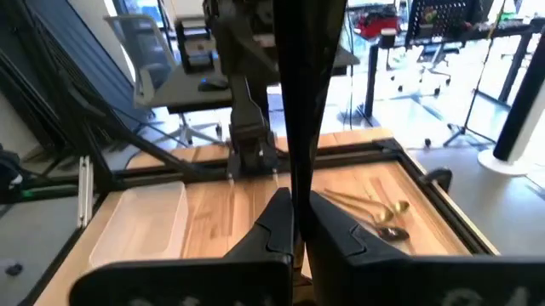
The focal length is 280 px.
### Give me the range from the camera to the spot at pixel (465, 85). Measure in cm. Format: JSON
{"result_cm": 323.8}

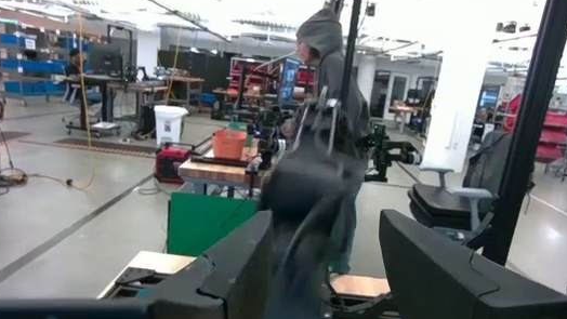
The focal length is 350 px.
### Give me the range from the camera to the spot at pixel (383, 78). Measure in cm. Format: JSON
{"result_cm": 502.5}

